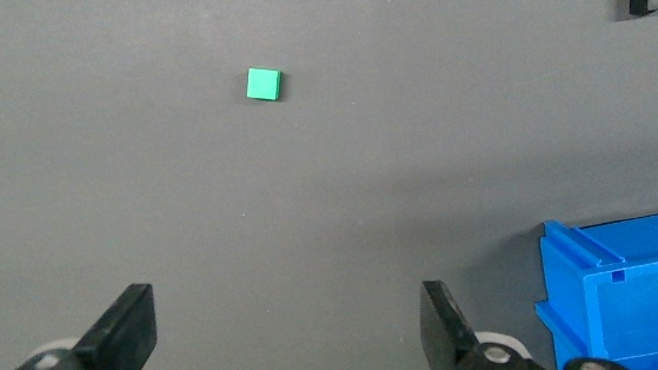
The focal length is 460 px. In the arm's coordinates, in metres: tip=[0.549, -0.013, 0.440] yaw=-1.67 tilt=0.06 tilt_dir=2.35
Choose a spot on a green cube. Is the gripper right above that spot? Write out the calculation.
Green cube: at (263, 87)
Spot straight below the gripper: (322, 143)
Error right in the image ≈ -0.071 m
Error up in the image ≈ 0.074 m
Image right, in the arm's axes = (cos(yaw), sin(yaw)) = (cos(-1.67), sin(-1.67)) = (-0.099, -0.995)
Image up, in the arm's axes = (-sin(yaw), cos(yaw)) = (0.995, -0.099)
Move = error right * image right + error up * image up = -0.071 * (-0.099, -0.995) + 0.074 * (0.995, -0.099) = (0.081, 0.063) m
Target = tip + move = (0.549, -0.013) + (0.081, 0.063) = (0.630, 0.050) m
Distance to move = sqrt(0.081^2 + 0.063^2) = 0.103 m
Lined up (within 0.02 m)? 0.103 >= 0.02, so no
